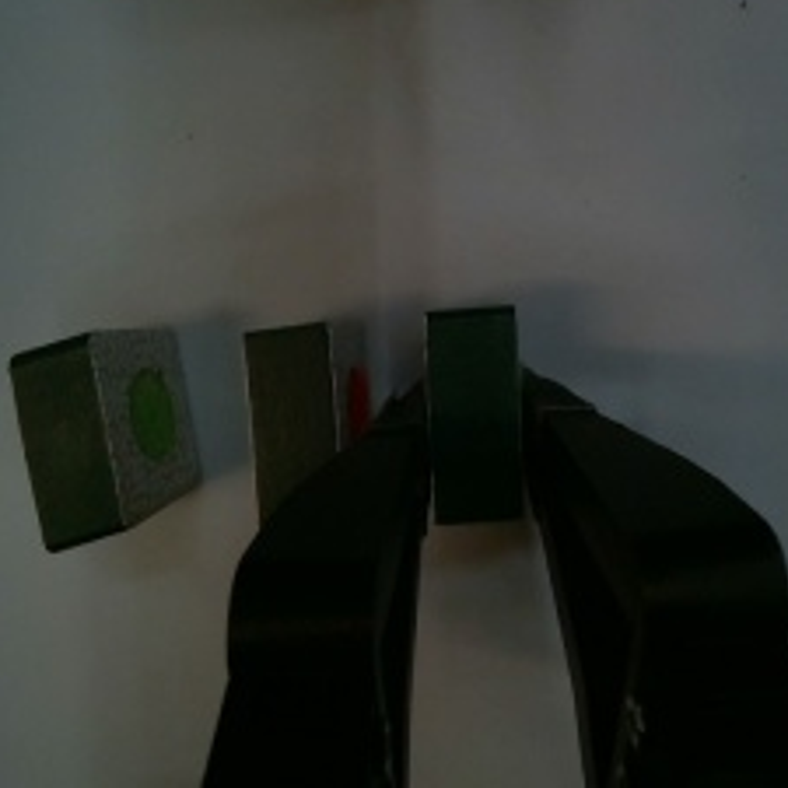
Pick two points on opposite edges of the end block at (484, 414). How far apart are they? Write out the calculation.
Real size ≈ 2.0 cm
Edges: (428, 416), (519, 414)
Apparent size = √((519 - 428)² + (416 - 414)²) = 91 px
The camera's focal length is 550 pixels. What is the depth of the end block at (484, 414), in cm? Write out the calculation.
Depth = focal length · real size / apparent size = 550 · 2.0 / 91 = 12.1 cm
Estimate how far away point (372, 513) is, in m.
0.084
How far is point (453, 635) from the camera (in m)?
0.160
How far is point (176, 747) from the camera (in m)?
0.166
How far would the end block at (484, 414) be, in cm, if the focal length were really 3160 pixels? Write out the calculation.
Depth = focal length · real size / apparent size = 3160 · 2.0 / 91 = 69.5 cm
